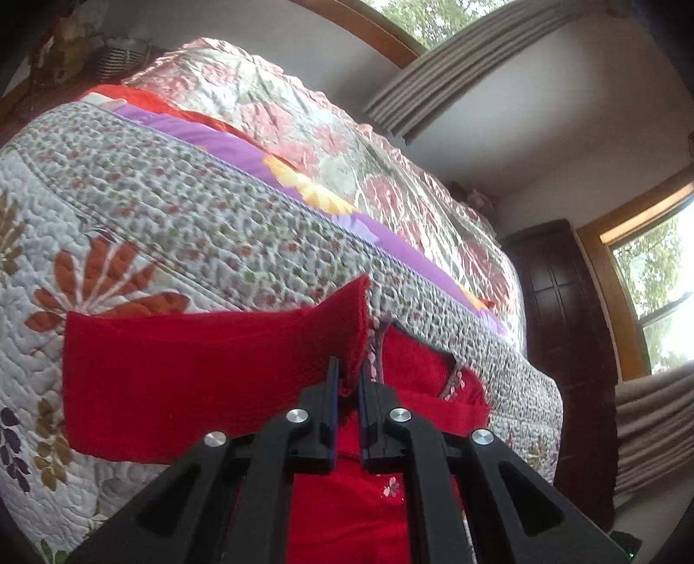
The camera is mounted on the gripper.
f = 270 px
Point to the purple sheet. (243, 142)
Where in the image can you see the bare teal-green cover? No bare teal-green cover in view.
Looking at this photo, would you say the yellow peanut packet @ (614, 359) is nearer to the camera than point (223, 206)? Not in this picture.
